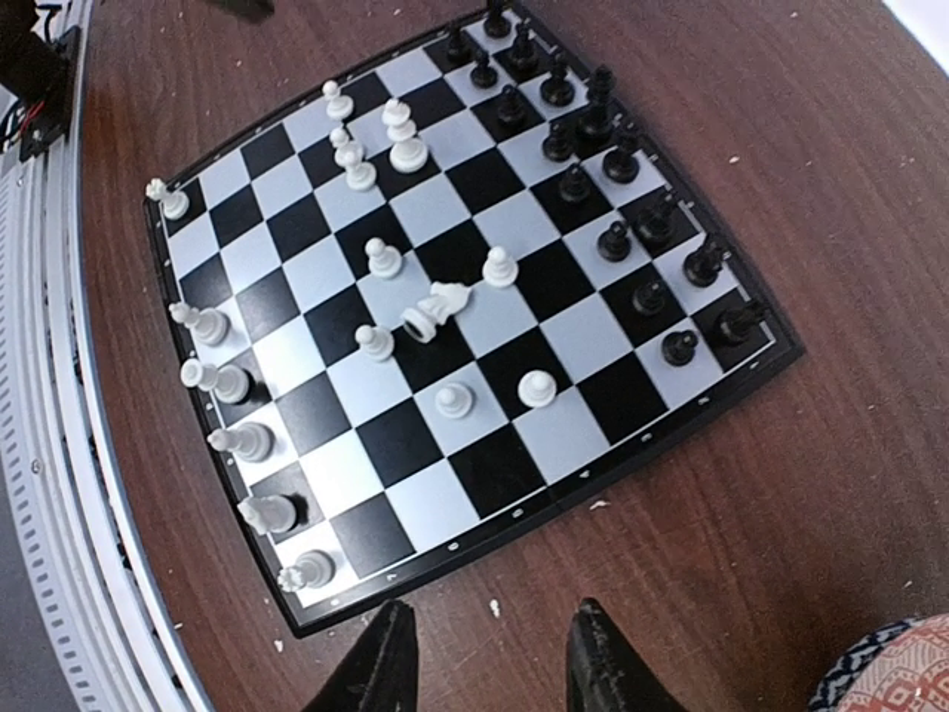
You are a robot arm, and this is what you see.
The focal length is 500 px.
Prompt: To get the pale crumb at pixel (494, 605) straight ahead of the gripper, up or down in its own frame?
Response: It's down in the gripper's frame.

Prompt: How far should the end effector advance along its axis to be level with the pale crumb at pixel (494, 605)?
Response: About 3.4 in, forward only.

